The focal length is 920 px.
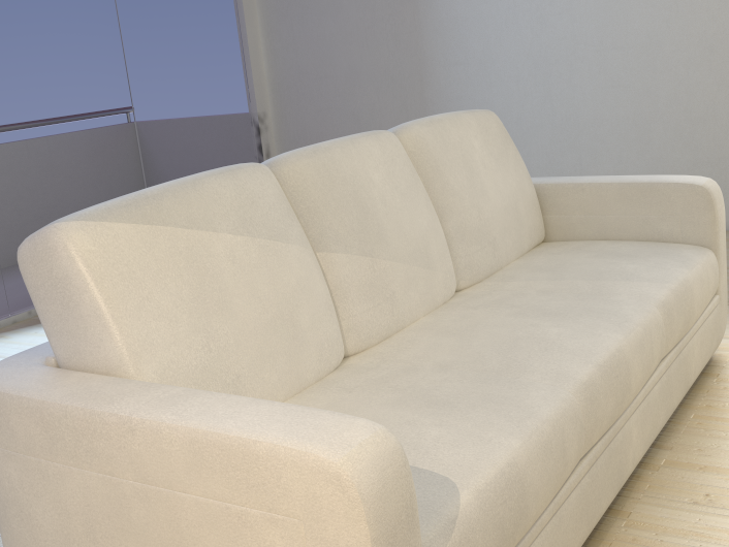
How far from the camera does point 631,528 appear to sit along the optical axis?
1999 mm

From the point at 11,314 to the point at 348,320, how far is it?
2.78 metres

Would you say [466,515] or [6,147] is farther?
[6,147]

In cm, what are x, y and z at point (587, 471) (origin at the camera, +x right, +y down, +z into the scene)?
(46, 41, 189)

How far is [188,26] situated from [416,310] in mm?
3530

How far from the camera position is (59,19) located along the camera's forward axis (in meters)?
4.56

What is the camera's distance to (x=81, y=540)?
155 cm

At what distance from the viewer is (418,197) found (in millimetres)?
2497

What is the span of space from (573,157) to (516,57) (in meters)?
0.62

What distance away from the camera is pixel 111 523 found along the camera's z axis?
149 cm

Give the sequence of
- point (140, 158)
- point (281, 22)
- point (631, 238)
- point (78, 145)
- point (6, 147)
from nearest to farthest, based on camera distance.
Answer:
point (631, 238), point (6, 147), point (78, 145), point (140, 158), point (281, 22)

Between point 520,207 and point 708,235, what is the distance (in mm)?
585

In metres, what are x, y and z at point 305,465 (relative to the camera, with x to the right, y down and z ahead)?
(-0.08, 0.26, 1.23)

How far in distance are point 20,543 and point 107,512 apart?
30cm

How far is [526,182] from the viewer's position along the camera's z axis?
9.97 ft

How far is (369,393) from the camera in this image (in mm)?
1885

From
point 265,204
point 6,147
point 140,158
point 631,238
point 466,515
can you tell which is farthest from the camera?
point 140,158

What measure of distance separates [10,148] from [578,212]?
9.04 feet

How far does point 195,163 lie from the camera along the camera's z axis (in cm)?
541

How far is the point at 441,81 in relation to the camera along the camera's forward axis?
205 inches

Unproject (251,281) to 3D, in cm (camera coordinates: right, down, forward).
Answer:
(-23, 2, 188)

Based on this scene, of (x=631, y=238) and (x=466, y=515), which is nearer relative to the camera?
(x=466, y=515)

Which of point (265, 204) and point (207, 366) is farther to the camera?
point (265, 204)
